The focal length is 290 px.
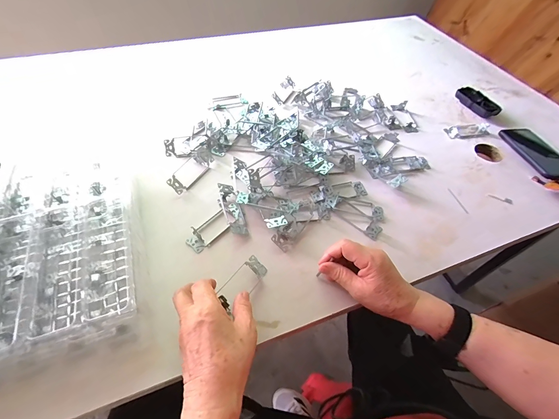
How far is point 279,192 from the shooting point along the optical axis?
522mm

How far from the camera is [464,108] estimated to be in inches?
27.79

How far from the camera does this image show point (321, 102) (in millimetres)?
688

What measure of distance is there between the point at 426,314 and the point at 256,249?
0.252m

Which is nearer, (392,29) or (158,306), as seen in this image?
(158,306)

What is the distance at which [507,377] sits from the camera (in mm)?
328

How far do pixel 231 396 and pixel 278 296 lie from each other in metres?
0.166

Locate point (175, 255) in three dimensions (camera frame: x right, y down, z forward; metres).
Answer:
(-0.163, 0.071, 0.447)

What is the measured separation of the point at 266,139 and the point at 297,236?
0.240 meters

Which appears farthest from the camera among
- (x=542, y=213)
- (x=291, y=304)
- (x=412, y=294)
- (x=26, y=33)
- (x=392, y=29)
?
(x=26, y=33)

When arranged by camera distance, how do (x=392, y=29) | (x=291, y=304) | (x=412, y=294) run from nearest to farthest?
(x=412, y=294), (x=291, y=304), (x=392, y=29)

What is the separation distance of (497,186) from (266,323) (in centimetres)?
49.7

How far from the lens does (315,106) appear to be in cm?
67.0

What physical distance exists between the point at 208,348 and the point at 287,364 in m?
0.851

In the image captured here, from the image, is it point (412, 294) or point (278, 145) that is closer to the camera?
point (412, 294)

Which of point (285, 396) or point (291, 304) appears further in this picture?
point (285, 396)

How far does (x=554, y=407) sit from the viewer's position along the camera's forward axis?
1.002ft

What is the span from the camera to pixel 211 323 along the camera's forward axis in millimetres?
300

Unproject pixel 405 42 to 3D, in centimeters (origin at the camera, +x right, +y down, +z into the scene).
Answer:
(44.5, -59.2, 101.4)

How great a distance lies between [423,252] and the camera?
1.549ft

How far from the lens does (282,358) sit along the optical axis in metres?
1.030

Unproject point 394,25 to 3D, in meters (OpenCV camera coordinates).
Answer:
(0.413, -0.661, 1.028)

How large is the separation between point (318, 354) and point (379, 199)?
75.9 cm
